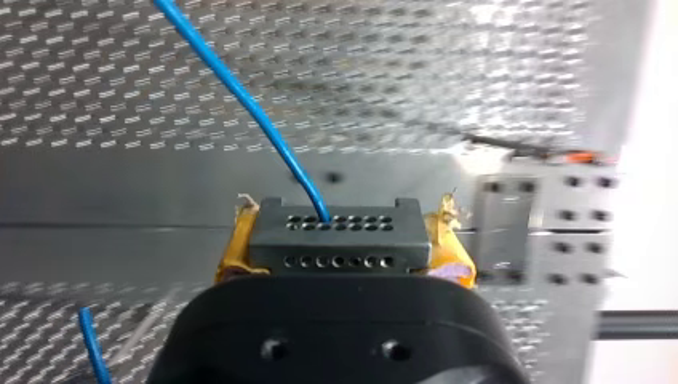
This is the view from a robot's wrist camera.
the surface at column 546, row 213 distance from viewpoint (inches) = 16.9
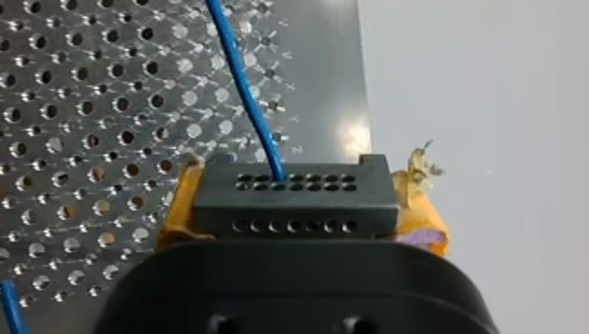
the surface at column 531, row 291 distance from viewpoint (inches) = 15.8
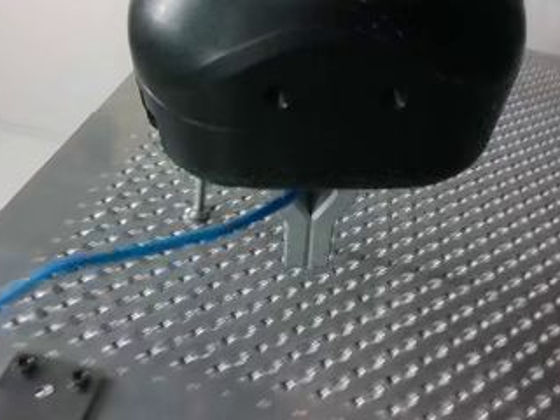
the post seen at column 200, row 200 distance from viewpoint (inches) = 15.6
